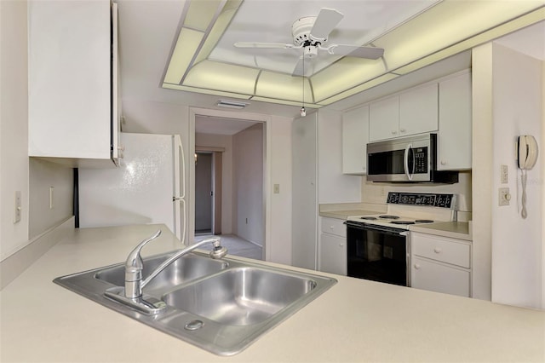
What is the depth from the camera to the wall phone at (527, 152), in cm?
197.6
